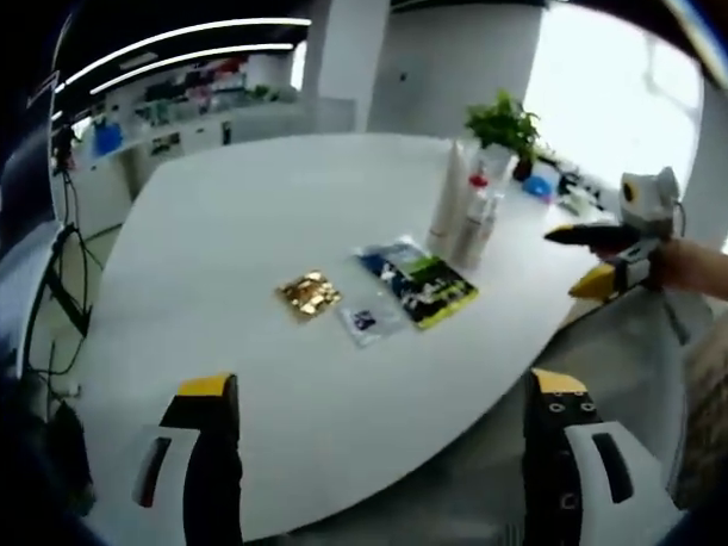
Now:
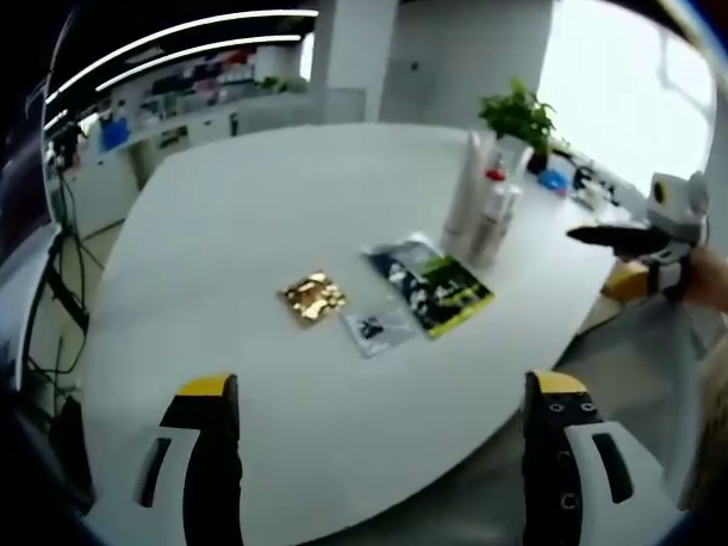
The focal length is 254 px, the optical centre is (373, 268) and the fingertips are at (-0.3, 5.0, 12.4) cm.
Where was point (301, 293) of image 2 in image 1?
[299, 290]
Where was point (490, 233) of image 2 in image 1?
[474, 234]
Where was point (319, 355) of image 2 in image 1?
[317, 346]
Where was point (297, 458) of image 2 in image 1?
[294, 444]
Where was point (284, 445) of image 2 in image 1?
[282, 432]
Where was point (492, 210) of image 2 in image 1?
[475, 213]
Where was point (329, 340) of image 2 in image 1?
[325, 333]
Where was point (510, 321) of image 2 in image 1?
[494, 314]
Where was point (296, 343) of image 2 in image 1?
[293, 337]
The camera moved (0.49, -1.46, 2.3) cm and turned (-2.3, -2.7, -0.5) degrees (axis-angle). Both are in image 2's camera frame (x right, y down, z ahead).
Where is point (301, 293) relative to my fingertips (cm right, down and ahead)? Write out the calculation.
Match in image 1: (299, 290)
Lens distortion: small
With the camera's turn undone = (299, 290) rotated by (2.3, 2.7, 0.5) degrees = (312, 279)
Shift in y = 279 - 293 = -14 px
Pixels from centre = 279 - 268 = 11 px
Depth = (focal length * move down - pixels from centre * move ahead) / shift = (254 * (-1.46) - 11 * 2.3) / (-14) = (-370.84 - 25.3) / (-14) = -396.14 / (-14) = 28.3 cm
Right of the camera ~ -8.3 cm
Down from the camera ~ 2.9 cm
Offset = (right, down, depth) - fingertips = (-8.3, 2.9, 28.3) - (-0.3, 5.0, 12.4) = (-8.0, -2.1, 15.9) cm
Would closing now pinch that exact spot? no
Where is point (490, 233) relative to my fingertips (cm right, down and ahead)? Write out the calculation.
Match in image 1: (474, 234)
Lens distortion: small
With the camera's turn undone = (474, 234) rotated by (2.3, 2.7, 0.5) degrees = (489, 224)
Shift in y = 224 - 233 = -9 px, too small to triangulate
Depth ~ 31.5 cm
Right of the camera ~ 15.7 cm
Down from the camera ~ -4.8 cm
Offset = (right, down, depth) - fingertips = (15.7, -4.8, 31.5) - (-0.3, 5.0, 12.4) = (16.0, -9.8, 19.1) cm
Would closing now pinch that exact spot? no
